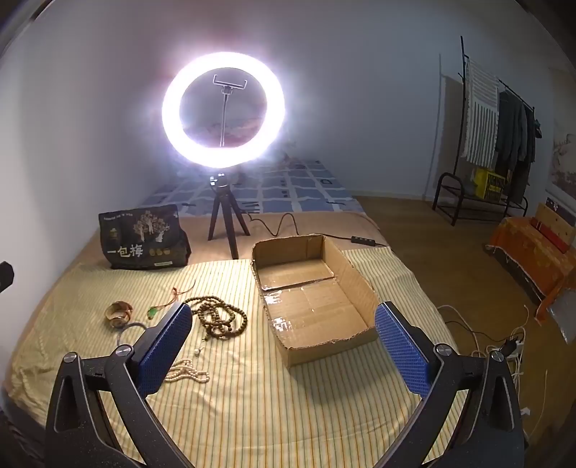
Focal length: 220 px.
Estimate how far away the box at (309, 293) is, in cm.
39.1
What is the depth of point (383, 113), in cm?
148.1
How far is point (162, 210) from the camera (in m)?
0.43
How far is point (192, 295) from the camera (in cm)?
40.8
